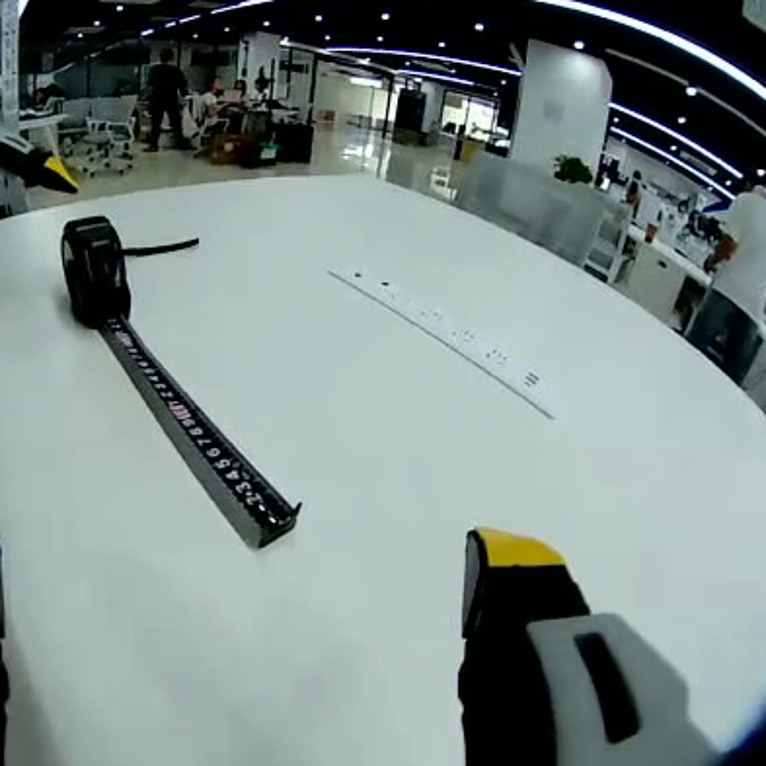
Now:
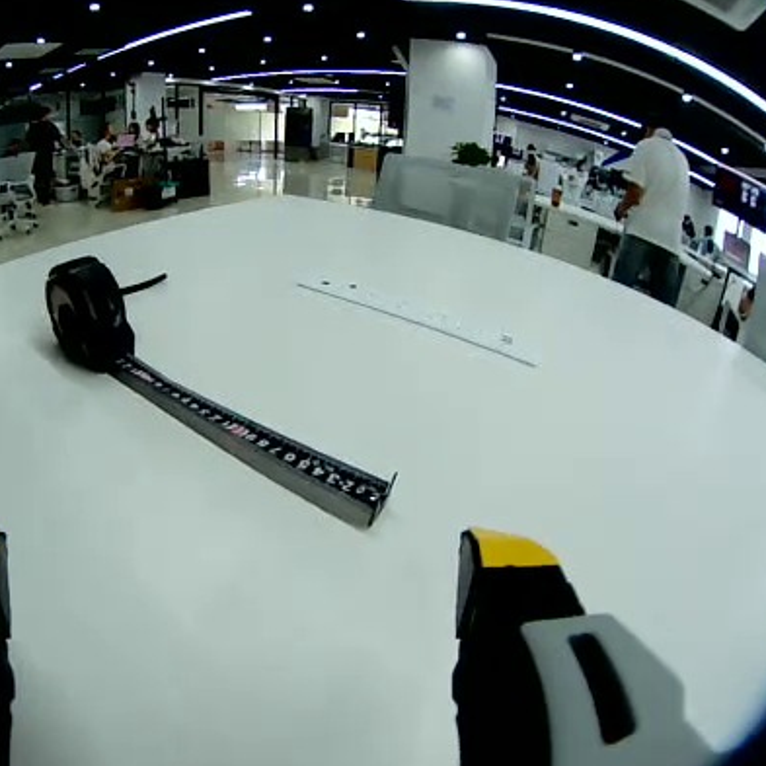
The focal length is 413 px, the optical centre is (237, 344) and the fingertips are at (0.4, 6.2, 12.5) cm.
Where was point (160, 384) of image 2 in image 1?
[136, 351]
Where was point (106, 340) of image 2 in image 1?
[101, 299]
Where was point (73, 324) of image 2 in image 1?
[74, 279]
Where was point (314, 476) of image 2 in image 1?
[226, 480]
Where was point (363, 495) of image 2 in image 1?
[263, 513]
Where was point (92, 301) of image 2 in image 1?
[90, 261]
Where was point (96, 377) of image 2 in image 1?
[87, 332]
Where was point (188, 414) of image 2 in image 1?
[146, 385]
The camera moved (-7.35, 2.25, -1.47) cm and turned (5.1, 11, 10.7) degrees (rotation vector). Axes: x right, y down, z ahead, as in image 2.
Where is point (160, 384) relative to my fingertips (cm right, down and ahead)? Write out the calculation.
Same point in image 1: (136, 351)
Lens distortion: small
Corrected for the turn = (136, 351) rotated by (-5.1, -11, -10.7) degrees = (53, 418)
Shift in x = 53 − 160 = -107 px
Pixels from centre = 53 − 237 = -184 px
Depth = (focal length × move right − pixels from centre × move ahead) / shift = (413 × (-7.35) − (-184) × (-1.47)) / (-107) = (-3035.55 − 270.48) / (-107) = -3306.03 / (-107) = 30.9 cm
Right of the camera = (x − centre x) × depth / focal length = (160 − 237) × 30.9 / 413 = -5.8 cm
Down from the camera = (y − centre y) × depth / focal length = (384 − 344) × 30.9 / 413 = 3.0 cm
From the fingertips = (right, down, depth) − fingertips = (-5.8, 3.0, 30.9) − (0.4, 6.2, 12.5) = (-6.2, -3.2, 18.4) cm
Between the fingers? no
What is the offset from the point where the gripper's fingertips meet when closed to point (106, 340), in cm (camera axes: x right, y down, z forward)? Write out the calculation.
Same point in image 1: (101, 299)
Lens distortion: small
Corrected for the turn = (101, 299) rotated by (-5.1, -11, -10.7) degrees = (4, 370)
Shift in x = 4 − 106 = -102 px
Pixels from centre = 4 − 237 = -233 px
Depth = (focal length × move right − pixels from centre × move ahead) / shift = (413 × (-7.35) − (-233) × (-1.47)) / (-102) = (-3035.55 − 342.51) / (-102) = -3378.06 / (-102) = 33.1 cm
Right of the camera ≈ -10.9 cm
Down from the camera ≈ -0.4 cm
From the fingertips = (right, down, depth) − fingertips = (-10.9, -0.4, 33.1) − (0.4, 6.2, 12.5) = (-11.3, -6.6, 20.6) cm
Between the fingers? no
